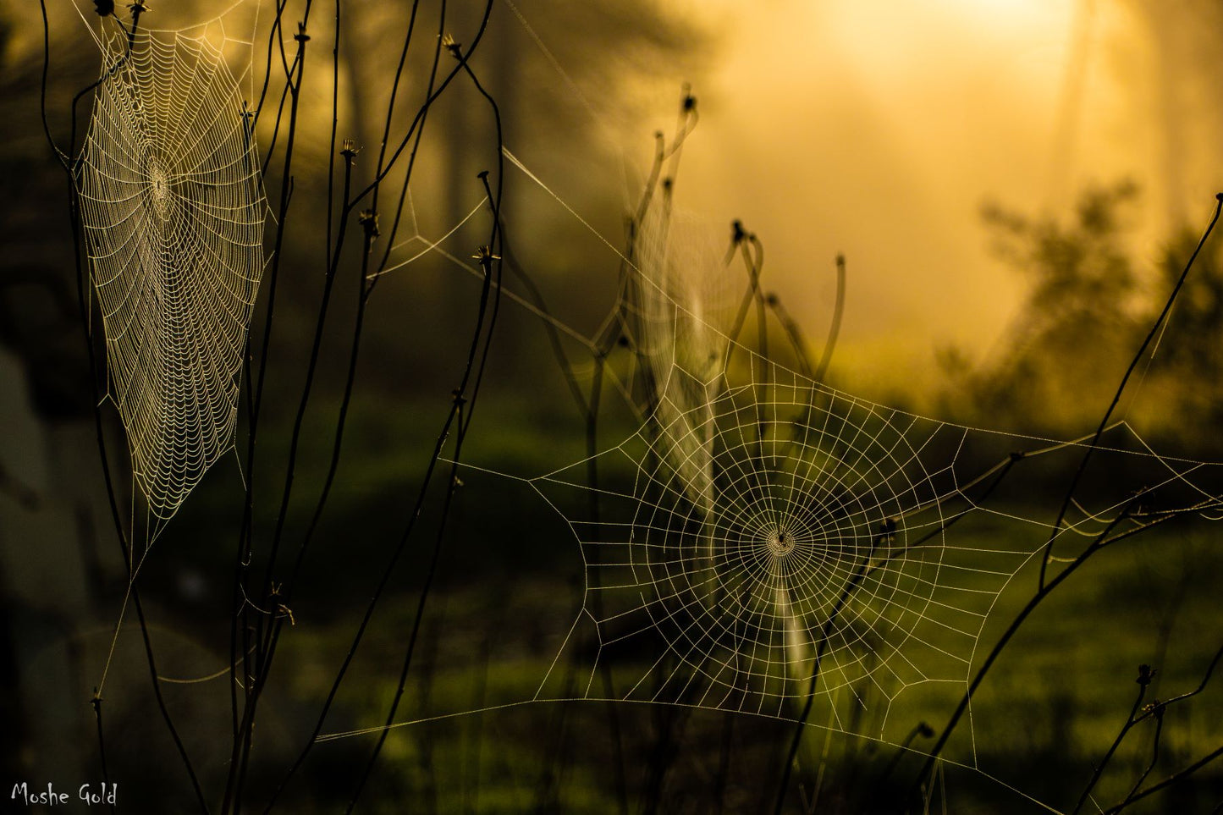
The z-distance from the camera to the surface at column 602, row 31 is 0.624 metres.
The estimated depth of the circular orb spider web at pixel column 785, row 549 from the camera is 0.628 metres.
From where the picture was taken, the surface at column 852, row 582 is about 0.631 metres away.
